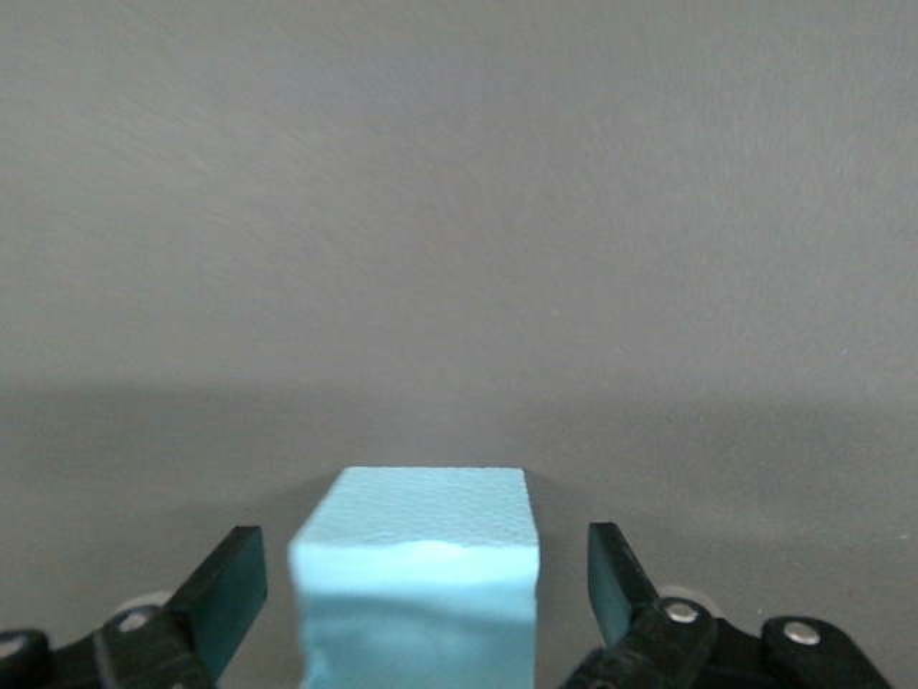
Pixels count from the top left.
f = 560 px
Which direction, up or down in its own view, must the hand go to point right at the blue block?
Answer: Should be up.
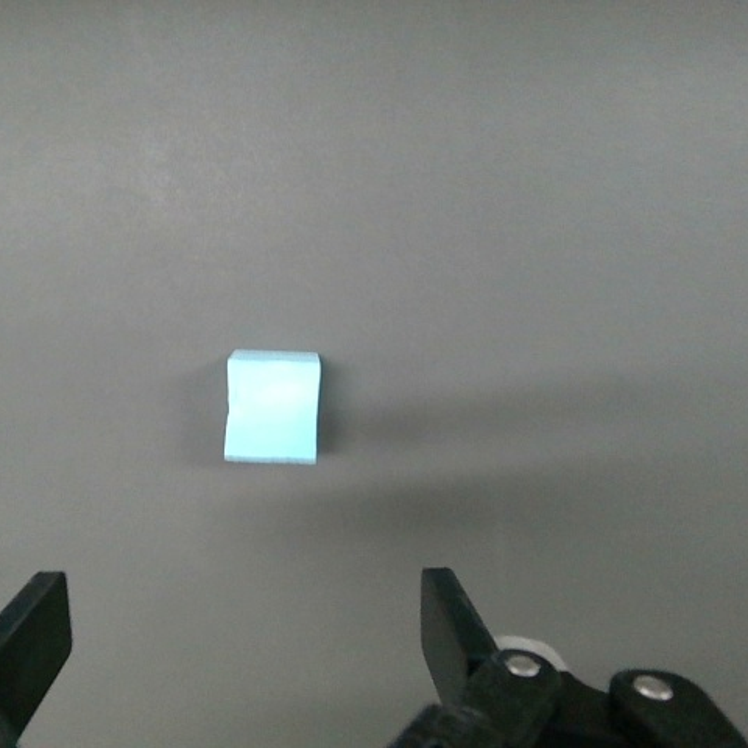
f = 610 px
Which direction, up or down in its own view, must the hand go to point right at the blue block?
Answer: Should be up.
